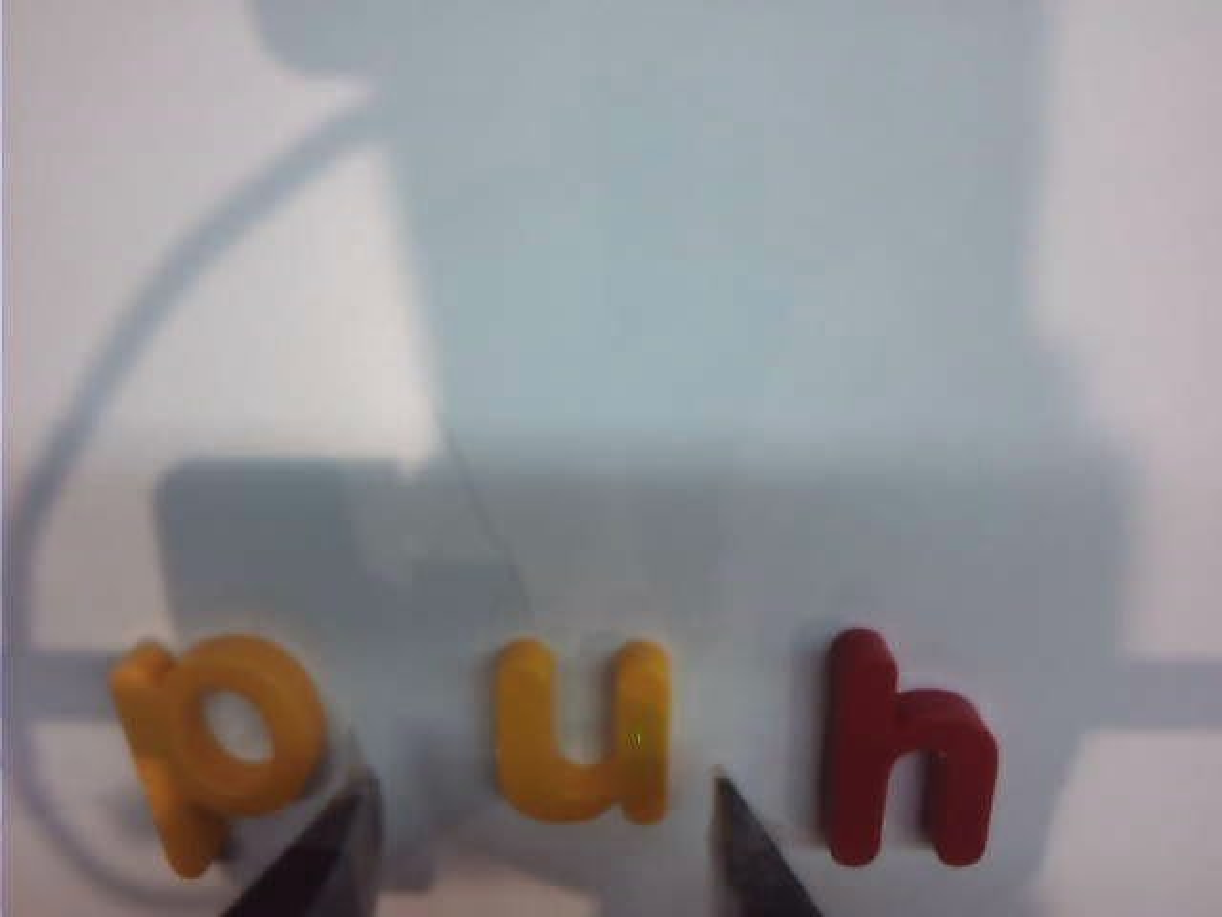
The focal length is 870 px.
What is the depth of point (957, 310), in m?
0.098
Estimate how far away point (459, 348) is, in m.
0.099
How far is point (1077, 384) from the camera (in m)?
0.100
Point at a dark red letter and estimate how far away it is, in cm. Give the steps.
Pixel: (875, 725)
Edges: (825, 746), (995, 746)
Size in pixels = 995 - 825 = 170 px
Real size ≈ 2.1 cm
Depth = focal length * real size / size in pixels = 870 * 2.1 / 170 = 10.7 cm
